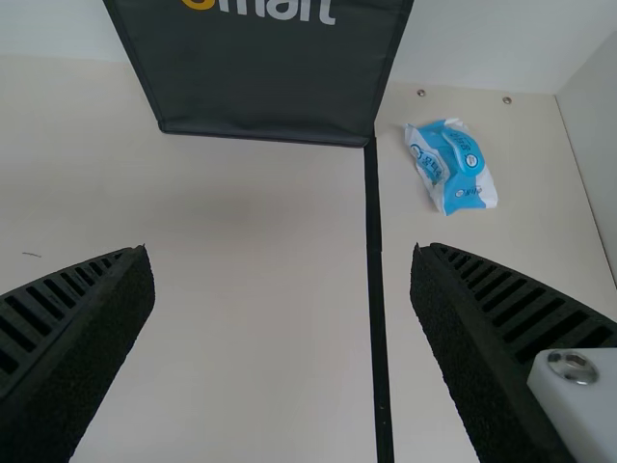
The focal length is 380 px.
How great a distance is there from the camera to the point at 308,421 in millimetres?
384

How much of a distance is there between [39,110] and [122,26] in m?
0.24

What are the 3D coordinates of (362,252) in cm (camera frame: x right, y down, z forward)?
(6.6, 2.6, 46.9)

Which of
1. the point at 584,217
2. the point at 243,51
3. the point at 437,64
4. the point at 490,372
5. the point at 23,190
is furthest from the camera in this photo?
the point at 437,64

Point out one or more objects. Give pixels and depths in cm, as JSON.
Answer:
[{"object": "black strip", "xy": [376, 280], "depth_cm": 45.5}, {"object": "blue-white packet", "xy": [451, 165], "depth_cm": 46.5}]

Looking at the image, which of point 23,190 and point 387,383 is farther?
point 23,190

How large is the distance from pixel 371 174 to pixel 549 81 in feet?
1.10

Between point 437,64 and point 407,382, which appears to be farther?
point 437,64

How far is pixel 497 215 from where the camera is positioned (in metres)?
0.51

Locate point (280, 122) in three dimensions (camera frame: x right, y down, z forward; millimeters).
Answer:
(-39, -144, 503)

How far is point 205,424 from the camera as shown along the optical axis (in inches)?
14.79

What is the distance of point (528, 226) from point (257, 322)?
0.38 metres

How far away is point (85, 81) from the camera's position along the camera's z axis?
1.805 ft

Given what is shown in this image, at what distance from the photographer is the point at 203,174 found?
498 mm

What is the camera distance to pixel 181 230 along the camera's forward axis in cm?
46.3

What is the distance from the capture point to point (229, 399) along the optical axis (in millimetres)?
387

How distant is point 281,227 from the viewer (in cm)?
47.4

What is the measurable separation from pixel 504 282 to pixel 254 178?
43.7cm
